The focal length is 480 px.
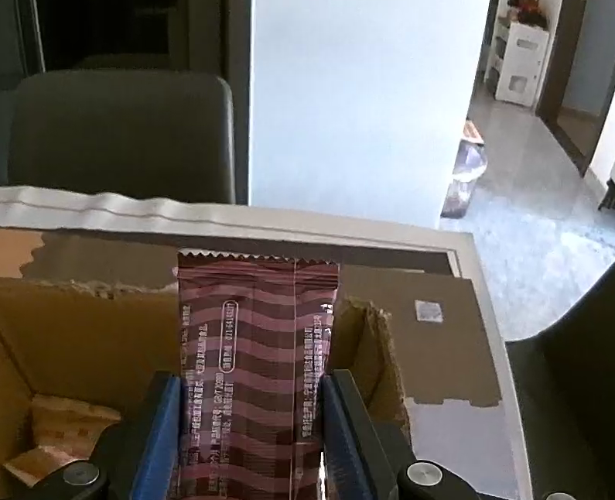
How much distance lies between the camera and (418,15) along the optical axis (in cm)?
108.6

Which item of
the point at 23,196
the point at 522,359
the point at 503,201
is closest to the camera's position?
the point at 23,196

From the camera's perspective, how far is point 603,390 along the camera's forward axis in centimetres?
57.0

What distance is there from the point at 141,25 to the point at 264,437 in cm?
336.2

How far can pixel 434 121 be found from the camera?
1.27 meters

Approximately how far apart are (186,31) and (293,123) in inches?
20.21

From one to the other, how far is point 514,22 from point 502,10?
30.4cm

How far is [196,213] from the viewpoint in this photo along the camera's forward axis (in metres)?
0.55

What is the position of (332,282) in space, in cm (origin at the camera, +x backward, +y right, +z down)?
(-13.6, 0.7, 0.9)

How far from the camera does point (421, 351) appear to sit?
1.381ft

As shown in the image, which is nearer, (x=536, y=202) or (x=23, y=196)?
(x=23, y=196)

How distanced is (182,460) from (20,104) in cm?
72.3

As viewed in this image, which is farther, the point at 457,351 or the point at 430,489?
the point at 457,351

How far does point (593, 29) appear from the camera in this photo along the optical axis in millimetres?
2552

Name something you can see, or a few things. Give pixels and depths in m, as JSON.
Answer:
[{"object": "maroon striped snack packet", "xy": [253, 419], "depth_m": 0.114}]

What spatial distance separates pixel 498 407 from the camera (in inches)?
14.82

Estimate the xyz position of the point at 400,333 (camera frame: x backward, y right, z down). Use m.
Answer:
(-0.438, 0.088, 0.077)

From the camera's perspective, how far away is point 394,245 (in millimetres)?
539
